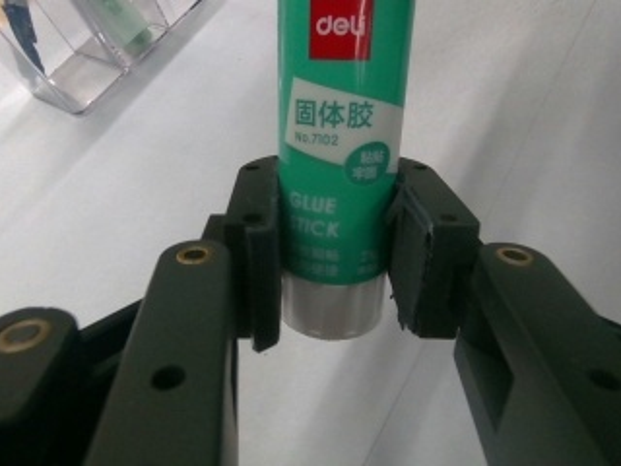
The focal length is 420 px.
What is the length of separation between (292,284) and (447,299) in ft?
0.13

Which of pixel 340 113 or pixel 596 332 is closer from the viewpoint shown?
pixel 596 332

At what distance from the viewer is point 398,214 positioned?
3.98 inches

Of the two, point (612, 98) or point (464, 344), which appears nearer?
point (464, 344)

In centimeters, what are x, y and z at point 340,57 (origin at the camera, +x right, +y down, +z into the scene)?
(0.6, -3.5, 8.3)

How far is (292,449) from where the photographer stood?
0.14m

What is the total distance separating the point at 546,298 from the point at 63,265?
202 millimetres

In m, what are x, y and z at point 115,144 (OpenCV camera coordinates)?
(-0.109, -0.049, 0.232)

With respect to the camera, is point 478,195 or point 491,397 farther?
point 478,195

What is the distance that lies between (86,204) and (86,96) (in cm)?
7.8

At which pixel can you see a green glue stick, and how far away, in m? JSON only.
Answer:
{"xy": [338, 146], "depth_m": 0.090}

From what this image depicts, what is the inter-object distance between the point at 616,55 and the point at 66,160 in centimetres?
28.6

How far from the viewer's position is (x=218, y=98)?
23.5 centimetres

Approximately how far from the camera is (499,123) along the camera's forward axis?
0.625 ft

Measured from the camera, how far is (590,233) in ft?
0.51

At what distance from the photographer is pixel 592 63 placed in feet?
0.65

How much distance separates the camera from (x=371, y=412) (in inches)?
5.51

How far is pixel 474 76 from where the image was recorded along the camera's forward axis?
0.21 meters
